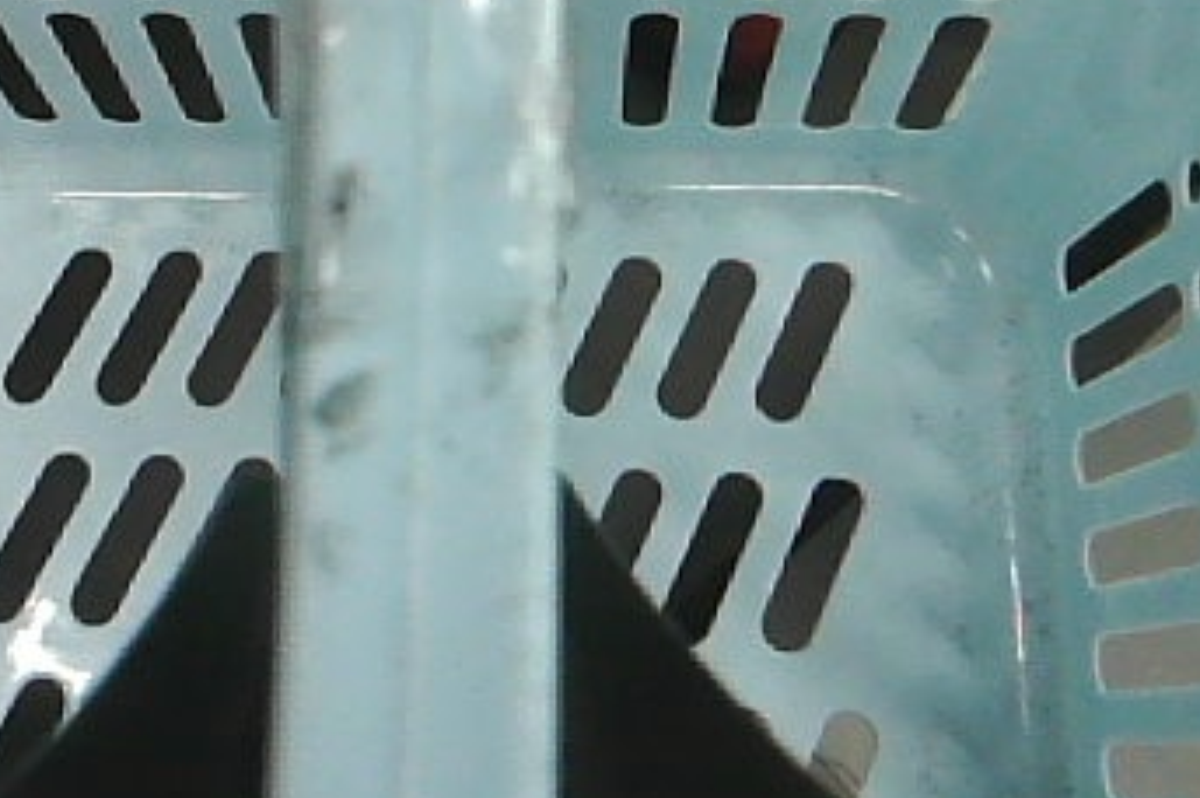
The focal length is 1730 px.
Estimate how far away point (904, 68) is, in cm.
29.6
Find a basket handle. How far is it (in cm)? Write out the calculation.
Pixel: (428, 92)
Opposite edges: (287, 228), (557, 233)
Span in pixels = √((557 - 287)² + (233 - 228)²) = 270 px
Physical span ≈ 1.3 cm
Depth = focal length × physical span / span in pixels = 1730 × 1.3 / 270 = 8.3 cm
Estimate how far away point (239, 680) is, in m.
0.087
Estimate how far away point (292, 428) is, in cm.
8.2
